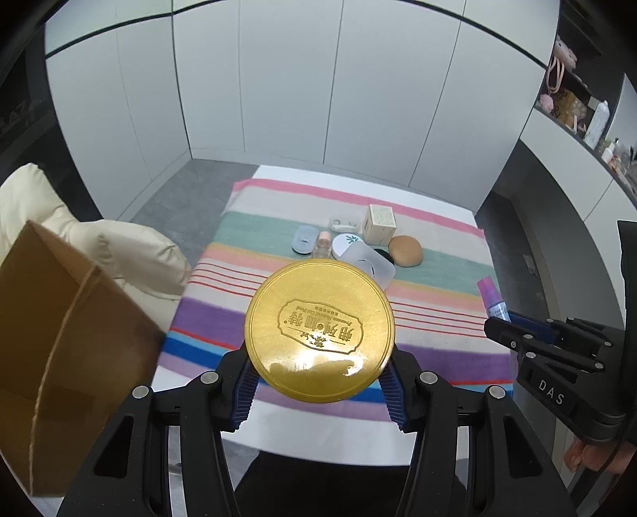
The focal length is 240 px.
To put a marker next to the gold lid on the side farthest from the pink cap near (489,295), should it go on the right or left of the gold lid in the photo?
left
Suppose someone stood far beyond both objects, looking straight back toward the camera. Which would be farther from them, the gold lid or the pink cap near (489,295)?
the gold lid
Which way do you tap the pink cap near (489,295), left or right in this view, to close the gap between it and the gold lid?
left
